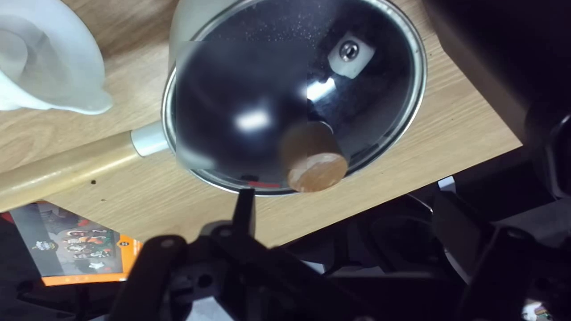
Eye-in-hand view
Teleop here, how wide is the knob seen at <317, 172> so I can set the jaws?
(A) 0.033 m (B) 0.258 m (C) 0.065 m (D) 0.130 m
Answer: A
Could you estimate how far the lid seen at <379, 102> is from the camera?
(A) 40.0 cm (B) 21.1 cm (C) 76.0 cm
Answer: B
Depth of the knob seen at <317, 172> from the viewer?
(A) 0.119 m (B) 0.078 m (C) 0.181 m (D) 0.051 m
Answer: C
